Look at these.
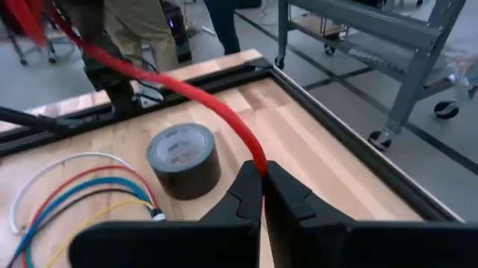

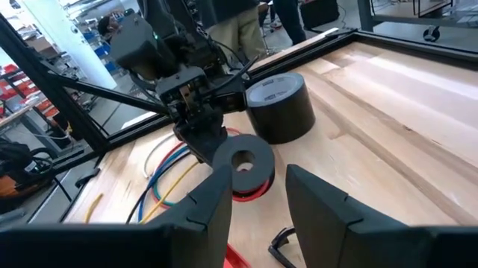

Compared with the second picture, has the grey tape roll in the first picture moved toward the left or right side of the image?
Left
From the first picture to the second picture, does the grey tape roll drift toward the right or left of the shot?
Right
